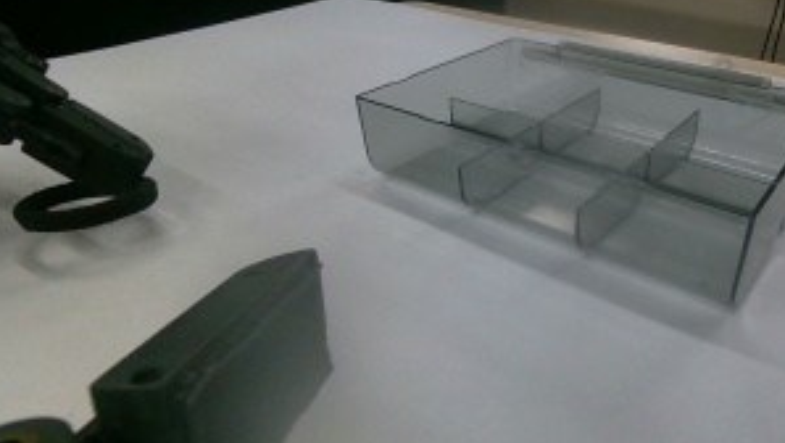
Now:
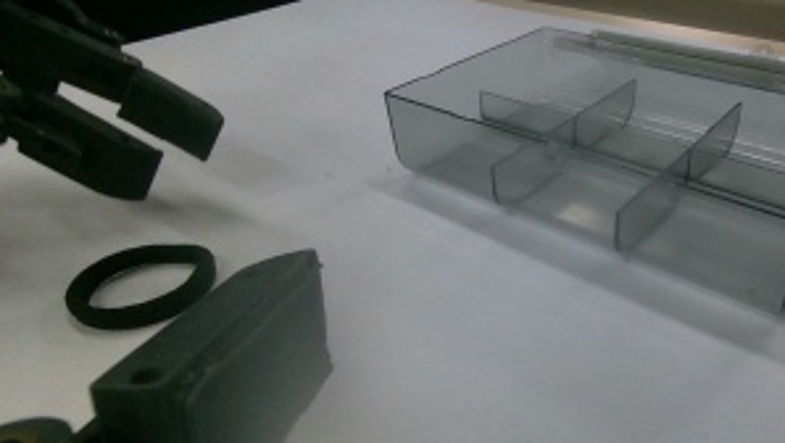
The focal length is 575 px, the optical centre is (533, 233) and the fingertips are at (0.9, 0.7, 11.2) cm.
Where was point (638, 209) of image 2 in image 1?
[599, 209]
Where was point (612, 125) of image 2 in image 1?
[578, 131]
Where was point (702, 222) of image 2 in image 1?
[660, 221]
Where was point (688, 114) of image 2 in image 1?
[652, 122]
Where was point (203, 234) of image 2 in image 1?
[174, 232]
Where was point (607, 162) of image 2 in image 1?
[571, 165]
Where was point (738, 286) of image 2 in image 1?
[693, 279]
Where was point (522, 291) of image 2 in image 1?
[488, 286]
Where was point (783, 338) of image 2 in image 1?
[733, 327]
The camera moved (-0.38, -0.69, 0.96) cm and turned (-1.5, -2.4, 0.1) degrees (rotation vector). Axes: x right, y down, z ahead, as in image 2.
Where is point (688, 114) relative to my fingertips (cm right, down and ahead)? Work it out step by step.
In image 1: (652, 122)
Lens distortion: small, but there's too little parallax to triangulate reliably
Depth ~ 30.0 cm
Right of the camera = (x - centre x) * depth / focal length = (688 - 533) * 30.0 / 575 = 8.1 cm
Down from the camera = (y - centre y) * depth / focal length = (114 - 233) * 30.0 / 575 = -6.2 cm
From the fingertips = (right, down, depth) - fingertips = (8.1, -6.2, 30.0) - (0.9, 0.7, 11.2) = (7.2, -6.9, 18.8) cm
Is that point where the fingertips would close? no
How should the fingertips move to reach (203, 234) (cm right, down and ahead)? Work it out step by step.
In image 1: (174, 232)
Lens distortion: small
With the camera's turn undone = (174, 232) rotated by (1.5, 2.4, -0.1) degrees = (207, 218)
Shift in y = 218 - 234 = -16 px
Pixels from centre = 218 - 233 = -15 px
Depth = (focal length * move down - pixels from centre * move ahead) / shift = (575 * (-0.69) - (-15) * 0.96) / (-16) = (-396.75 - (-14.4)) / (-16) = -382.35 / (-16) = 23.9 cm
Right of the camera ~ -13.9 cm
Down from the camera ~ 0.0 cm
From the fingertips = (right, down, depth) - fingertips = (-13.9, 0.0, 23.9) - (0.9, 0.7, 11.2) = (-14.8, -0.7, 12.7) cm
Is that point where the fingertips would close? no
